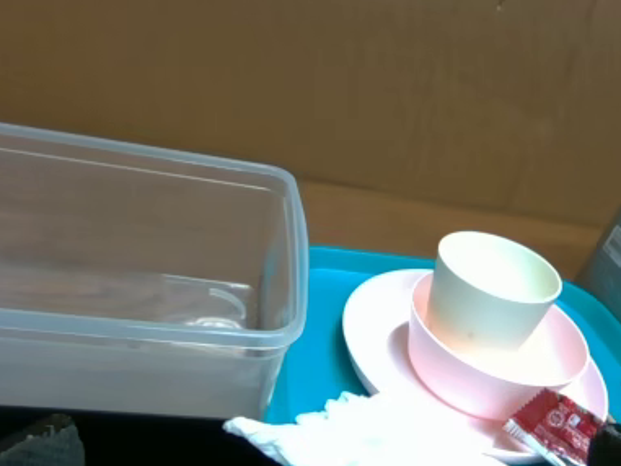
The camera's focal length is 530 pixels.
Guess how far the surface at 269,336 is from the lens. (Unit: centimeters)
The surface at 269,336 sits 22 cm from the camera.
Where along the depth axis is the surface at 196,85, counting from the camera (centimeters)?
Along the camera's viewing axis, the surface at 196,85 is 56 cm out.
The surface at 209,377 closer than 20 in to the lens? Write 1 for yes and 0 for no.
1
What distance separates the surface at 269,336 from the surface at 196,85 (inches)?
The straight-line distance between the surface at 269,336 and the surface at 196,85 is 16 in.
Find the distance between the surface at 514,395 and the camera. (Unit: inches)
The surface at 514,395 appears at a camera distance of 12 in.
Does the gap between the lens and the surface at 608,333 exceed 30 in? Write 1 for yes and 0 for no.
0
